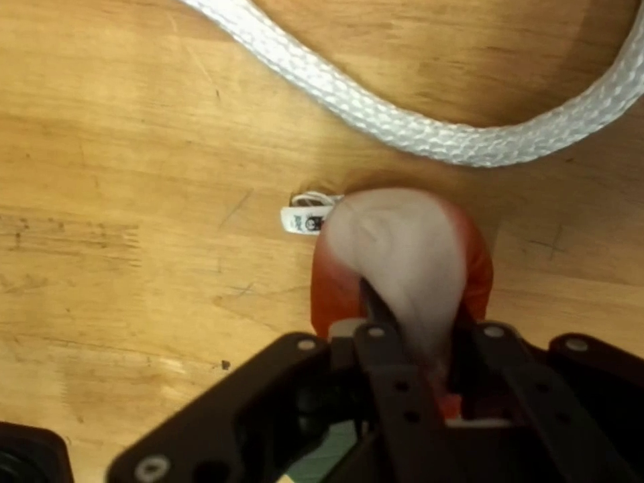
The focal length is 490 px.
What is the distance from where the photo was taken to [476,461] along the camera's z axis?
86 millimetres

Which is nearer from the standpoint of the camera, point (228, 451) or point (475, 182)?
point (228, 451)

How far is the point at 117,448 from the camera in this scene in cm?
28.5

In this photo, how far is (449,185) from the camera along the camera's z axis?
0.619ft

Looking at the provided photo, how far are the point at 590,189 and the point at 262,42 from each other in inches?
5.10

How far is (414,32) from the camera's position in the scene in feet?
0.546

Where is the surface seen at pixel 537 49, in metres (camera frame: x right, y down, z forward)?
(0.071, -0.064, 0.164)

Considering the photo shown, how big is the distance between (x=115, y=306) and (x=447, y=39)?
18.6 cm

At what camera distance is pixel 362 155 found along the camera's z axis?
187 mm

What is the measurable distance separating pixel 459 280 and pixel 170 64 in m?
0.128

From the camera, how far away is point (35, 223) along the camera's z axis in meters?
0.220

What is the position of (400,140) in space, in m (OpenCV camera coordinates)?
(0.028, -0.036, 0.174)

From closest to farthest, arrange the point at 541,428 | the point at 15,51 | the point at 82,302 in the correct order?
the point at 541,428, the point at 15,51, the point at 82,302

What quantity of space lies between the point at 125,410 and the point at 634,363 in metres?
0.246

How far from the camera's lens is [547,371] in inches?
4.04

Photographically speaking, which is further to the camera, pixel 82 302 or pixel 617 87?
pixel 82 302

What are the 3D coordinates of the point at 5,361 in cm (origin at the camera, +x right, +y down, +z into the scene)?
(-17.0, 6.5, 26.3)

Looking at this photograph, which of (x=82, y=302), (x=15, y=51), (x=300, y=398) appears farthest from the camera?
(x=82, y=302)

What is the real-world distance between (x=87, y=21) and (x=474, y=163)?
0.485 ft

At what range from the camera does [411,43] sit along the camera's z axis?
0.168m

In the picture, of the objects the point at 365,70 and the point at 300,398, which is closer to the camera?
the point at 300,398

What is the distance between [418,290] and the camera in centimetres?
14.6
